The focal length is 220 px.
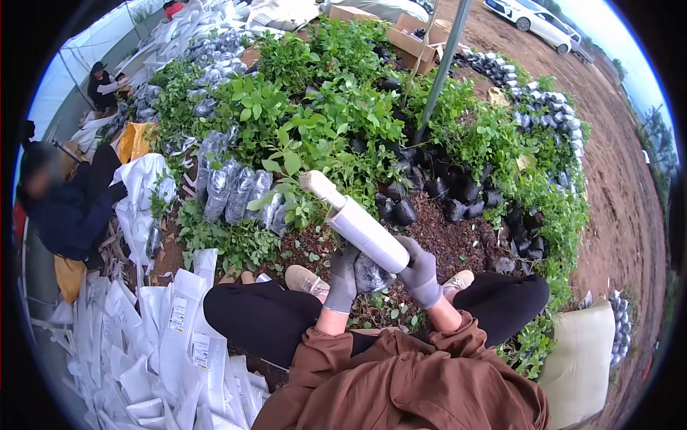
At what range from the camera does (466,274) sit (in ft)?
2.542

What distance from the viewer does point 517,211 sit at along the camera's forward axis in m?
0.905

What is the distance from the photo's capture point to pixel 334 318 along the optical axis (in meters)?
0.394

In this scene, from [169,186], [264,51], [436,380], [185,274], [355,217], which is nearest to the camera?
[436,380]

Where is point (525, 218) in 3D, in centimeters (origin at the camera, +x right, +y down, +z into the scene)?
(91.0, -1.6, 86.7)

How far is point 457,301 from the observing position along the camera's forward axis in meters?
0.650

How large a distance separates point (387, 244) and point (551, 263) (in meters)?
1.002

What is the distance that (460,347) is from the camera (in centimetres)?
33.5

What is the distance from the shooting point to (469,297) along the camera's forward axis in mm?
613

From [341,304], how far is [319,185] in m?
0.235

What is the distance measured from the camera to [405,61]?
4.297ft

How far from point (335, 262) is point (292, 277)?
35.2 cm

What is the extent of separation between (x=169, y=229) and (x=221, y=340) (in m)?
0.580

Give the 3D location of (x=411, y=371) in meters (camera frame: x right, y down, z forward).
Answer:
(0.086, 0.206, 0.243)

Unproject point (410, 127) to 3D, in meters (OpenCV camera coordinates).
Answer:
(0.265, -0.408, 0.867)

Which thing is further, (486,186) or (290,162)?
(486,186)

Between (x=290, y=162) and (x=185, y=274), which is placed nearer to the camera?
(x=290, y=162)

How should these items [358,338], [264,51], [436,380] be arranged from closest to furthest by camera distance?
1. [436,380]
2. [358,338]
3. [264,51]

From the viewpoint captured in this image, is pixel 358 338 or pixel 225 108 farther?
pixel 225 108

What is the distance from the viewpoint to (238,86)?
1.551ft

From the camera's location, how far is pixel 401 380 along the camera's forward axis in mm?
231

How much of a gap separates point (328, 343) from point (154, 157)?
106.5 centimetres

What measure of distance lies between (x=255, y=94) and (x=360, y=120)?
376 mm
